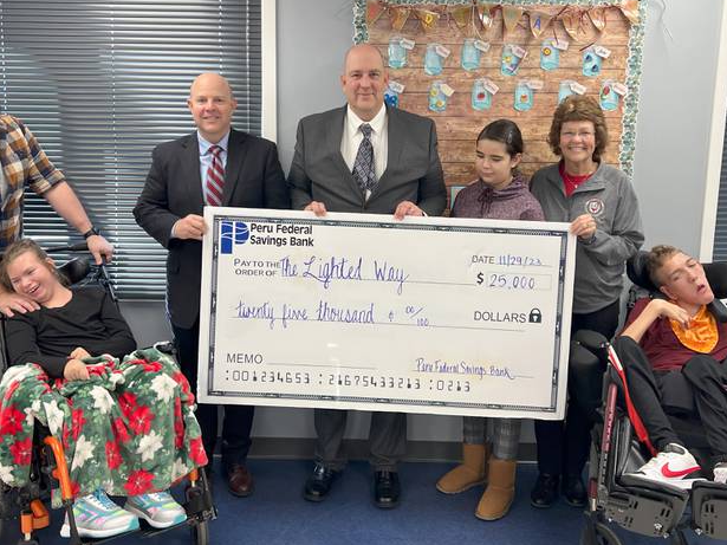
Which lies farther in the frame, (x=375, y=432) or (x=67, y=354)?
(x=375, y=432)

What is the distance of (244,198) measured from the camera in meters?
2.98

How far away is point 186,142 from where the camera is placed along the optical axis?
3017 mm

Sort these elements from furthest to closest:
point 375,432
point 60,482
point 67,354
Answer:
point 375,432
point 67,354
point 60,482

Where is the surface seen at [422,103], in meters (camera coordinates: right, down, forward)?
(0.26, -0.74, 3.24)

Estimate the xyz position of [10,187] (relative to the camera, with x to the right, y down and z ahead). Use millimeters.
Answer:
(-1426, -343, 2950)

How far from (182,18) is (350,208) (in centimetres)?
118

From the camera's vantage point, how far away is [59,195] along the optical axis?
10.2ft

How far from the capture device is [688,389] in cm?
258

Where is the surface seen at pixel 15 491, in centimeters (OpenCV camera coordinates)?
(-119, 75, 249)

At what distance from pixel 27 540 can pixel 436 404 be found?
150cm

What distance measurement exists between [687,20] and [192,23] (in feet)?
7.05

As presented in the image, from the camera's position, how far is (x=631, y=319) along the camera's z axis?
112 inches

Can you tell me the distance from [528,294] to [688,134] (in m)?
1.19

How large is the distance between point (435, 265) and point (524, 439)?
1191 millimetres

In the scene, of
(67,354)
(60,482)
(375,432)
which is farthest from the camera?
(375,432)

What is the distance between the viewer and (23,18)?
3217mm

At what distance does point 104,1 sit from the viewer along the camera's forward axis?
3217 mm

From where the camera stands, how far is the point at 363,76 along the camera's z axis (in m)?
2.86

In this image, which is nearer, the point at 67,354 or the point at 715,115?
the point at 67,354

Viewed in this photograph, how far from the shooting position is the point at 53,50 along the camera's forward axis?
324 cm

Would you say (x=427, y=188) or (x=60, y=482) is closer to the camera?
(x=60, y=482)

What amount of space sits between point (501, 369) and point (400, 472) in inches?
33.5
